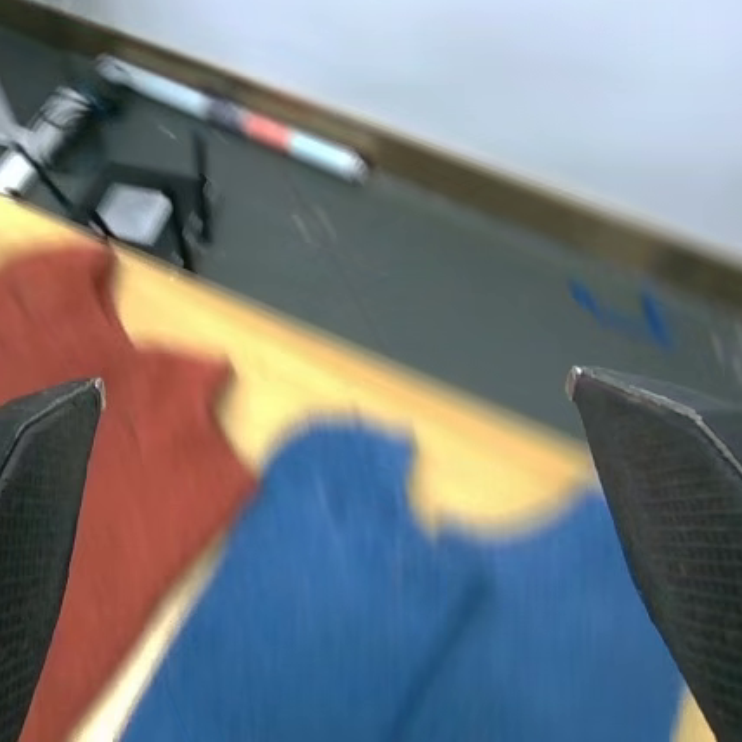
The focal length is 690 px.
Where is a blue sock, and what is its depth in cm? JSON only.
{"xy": [328, 611], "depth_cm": 23.6}
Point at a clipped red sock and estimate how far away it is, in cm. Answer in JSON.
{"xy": [170, 482], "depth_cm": 26.5}
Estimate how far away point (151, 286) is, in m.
0.328
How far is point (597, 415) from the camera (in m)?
0.099
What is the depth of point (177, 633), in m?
0.237
